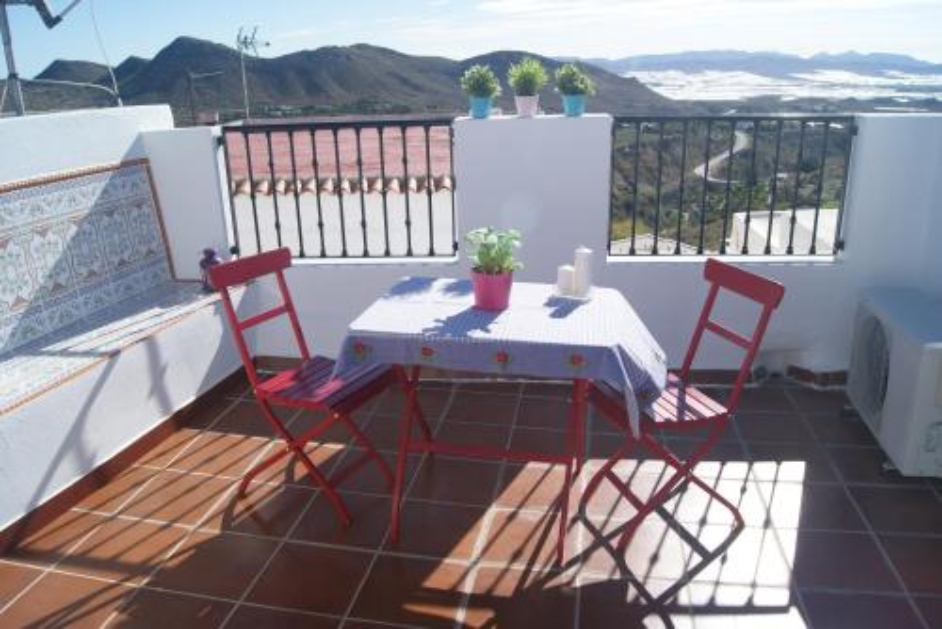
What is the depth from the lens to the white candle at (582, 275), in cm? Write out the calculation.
Opposite edges: (584, 246), (580, 298)
Real size across the view ≈ 20.2 cm
Size in pixels = sqrt((584 - 580)^2 + (298 - 246)^2) = 52 px
Focal length ≈ 710 px
Depth = focal length * real size / size in pixels = 710 * 20.2 / 52 = 275.8 cm
